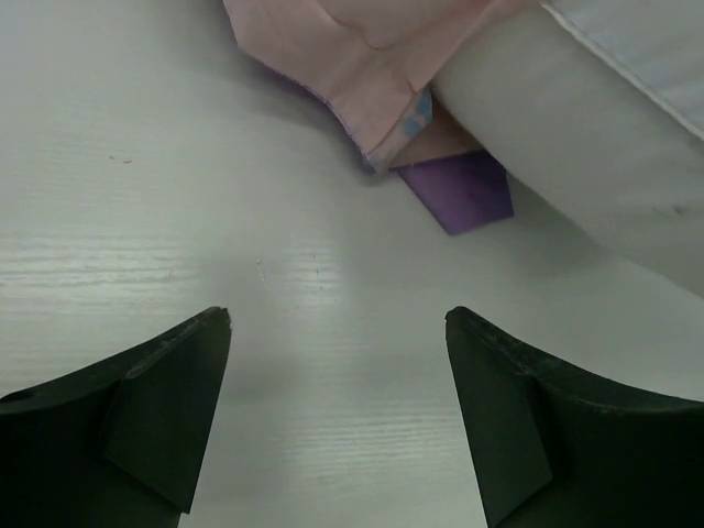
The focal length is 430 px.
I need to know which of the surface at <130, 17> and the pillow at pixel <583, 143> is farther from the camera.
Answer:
My answer is the surface at <130, 17>.
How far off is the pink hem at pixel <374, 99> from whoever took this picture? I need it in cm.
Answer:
Somewhere near 21.2cm.
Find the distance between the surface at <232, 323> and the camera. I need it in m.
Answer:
Around 0.223m.
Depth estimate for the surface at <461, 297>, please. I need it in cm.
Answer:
Roughly 27.8cm.
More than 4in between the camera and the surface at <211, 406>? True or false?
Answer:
True
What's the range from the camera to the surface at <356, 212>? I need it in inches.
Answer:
Maybe 10.1in.
